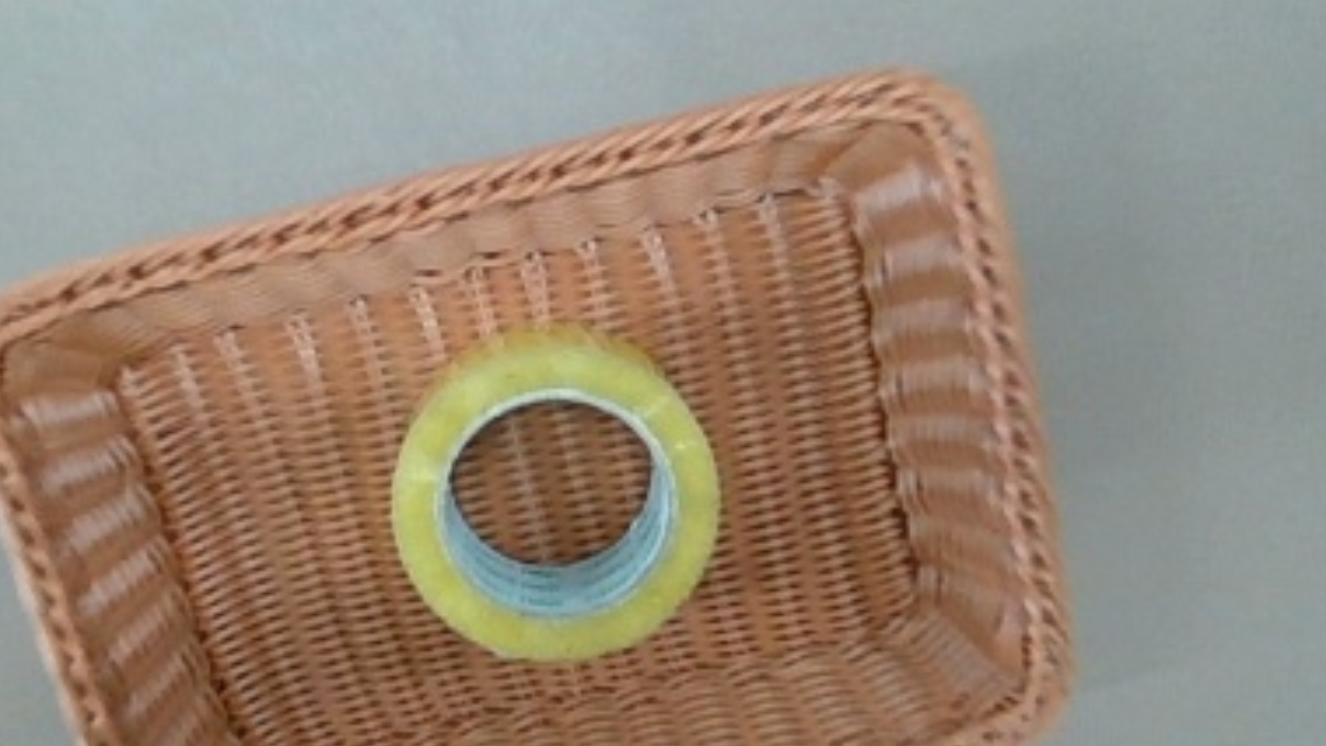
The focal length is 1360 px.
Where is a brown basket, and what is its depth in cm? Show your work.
Position in the image: (187, 411)
Edges: (38, 629), (1032, 393)
Size in the image = sqrt((1032 - 38)^2 + (629 - 393)^2) = 1022 px
True size: about 34.5 cm
Depth = focal length * true size / size in the image = 1360 * 34.5 / 1022 = 45.9 cm
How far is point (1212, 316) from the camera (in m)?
0.504
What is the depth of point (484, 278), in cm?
49.4
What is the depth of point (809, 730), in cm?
50.0
